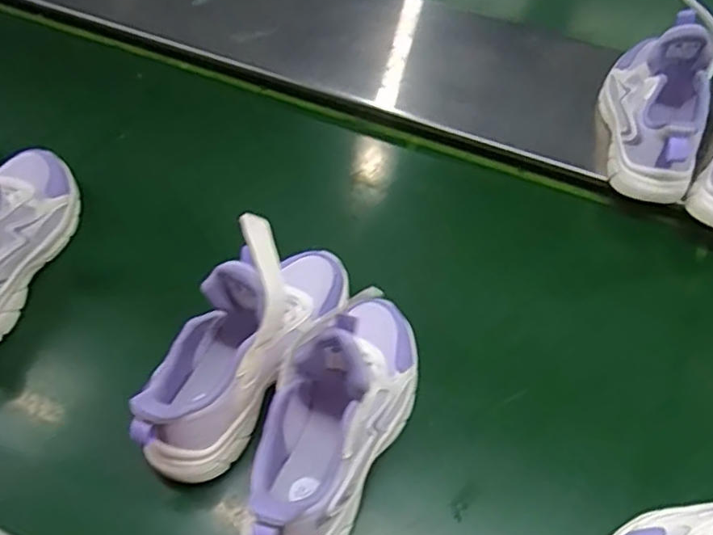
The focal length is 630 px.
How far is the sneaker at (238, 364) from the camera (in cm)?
51.8
